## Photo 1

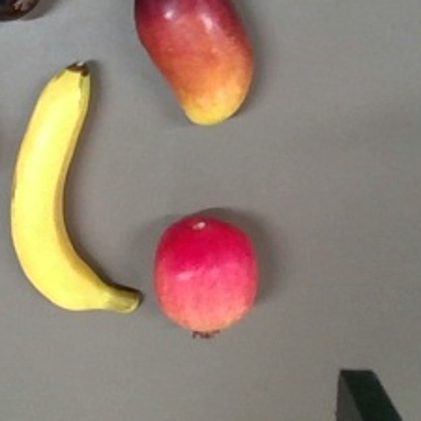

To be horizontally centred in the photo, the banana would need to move right.
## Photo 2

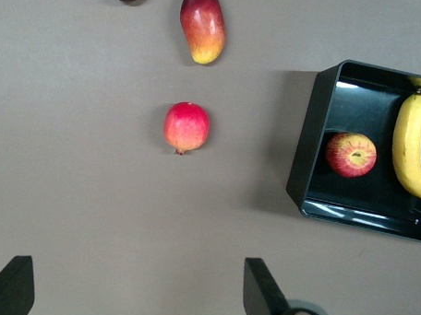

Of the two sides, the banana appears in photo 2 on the right.
